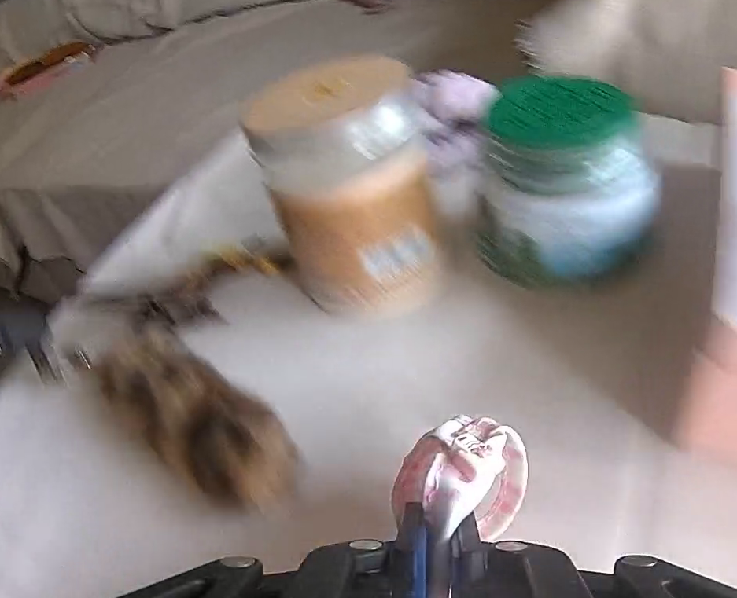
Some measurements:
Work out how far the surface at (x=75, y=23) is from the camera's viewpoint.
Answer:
Approx. 140.4 cm.
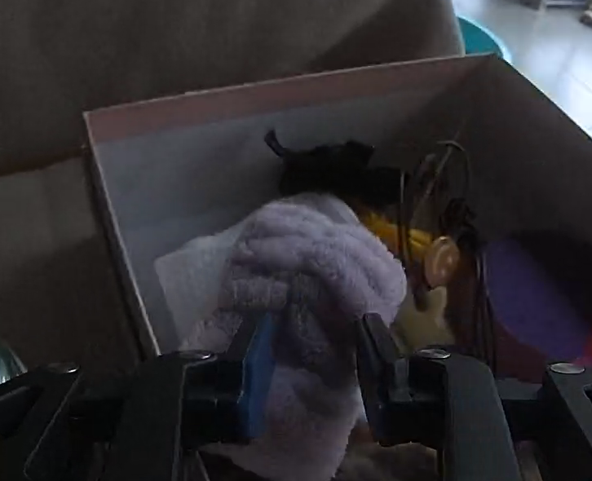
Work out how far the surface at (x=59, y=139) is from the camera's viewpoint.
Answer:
Approx. 27.5 cm.
